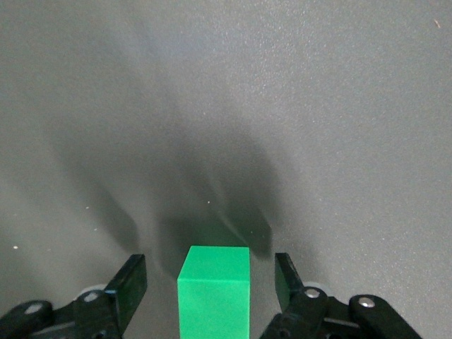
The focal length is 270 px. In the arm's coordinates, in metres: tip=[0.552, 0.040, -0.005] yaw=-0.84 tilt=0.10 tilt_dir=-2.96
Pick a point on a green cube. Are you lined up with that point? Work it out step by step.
Green cube: pixel (214, 277)
Going straight down, the gripper lands at: (211, 276)
Error right in the image ~ 0.006 m
Error up in the image ~ 0.020 m
Image right, in the arm's axes = (cos(yaw), sin(yaw)) = (cos(-0.84), sin(-0.84)) = (0.667, -0.745)
Image up, in the arm's axes = (-sin(yaw), cos(yaw)) = (0.745, 0.667)
Move = error right * image right + error up * image up = 0.006 * (0.667, -0.745) + 0.020 * (0.745, 0.667) = (0.019, 0.009) m
Goal = tip + move = (0.552, 0.040) + (0.019, 0.009) = (0.571, 0.049) m
Distance to move = sqrt(0.019**2 + 0.009**2) = 0.021 m
Lined up (within 0.02 m)? 0.021 >= 0.02, so no
